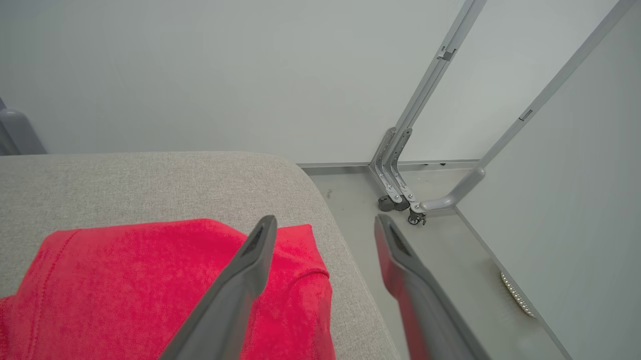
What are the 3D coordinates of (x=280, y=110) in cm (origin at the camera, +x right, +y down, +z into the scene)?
(-10.6, -23.6, 64.7)

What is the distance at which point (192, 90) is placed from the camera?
53.2 cm

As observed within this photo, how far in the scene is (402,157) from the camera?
101.3cm

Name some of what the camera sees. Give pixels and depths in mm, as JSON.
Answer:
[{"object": "wall posts", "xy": [430, 75], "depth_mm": 730}]

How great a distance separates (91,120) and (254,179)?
1.466 ft

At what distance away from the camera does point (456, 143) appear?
1.068 m

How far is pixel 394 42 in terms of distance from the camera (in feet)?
2.017

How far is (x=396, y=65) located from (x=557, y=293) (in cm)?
79.0

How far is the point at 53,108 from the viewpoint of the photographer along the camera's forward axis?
455mm

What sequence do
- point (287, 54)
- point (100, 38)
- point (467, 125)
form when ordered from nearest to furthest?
point (100, 38)
point (287, 54)
point (467, 125)

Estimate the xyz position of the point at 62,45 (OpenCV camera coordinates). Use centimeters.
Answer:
(-44.0, -26.6, 39.4)

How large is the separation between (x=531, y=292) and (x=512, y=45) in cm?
77.6

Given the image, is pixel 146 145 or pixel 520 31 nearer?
pixel 146 145

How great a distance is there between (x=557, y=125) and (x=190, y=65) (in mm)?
929

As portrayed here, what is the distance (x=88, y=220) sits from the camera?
216 mm

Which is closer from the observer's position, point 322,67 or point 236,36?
point 236,36

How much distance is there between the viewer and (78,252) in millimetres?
154

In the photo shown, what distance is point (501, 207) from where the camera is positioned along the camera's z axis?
81.6 cm
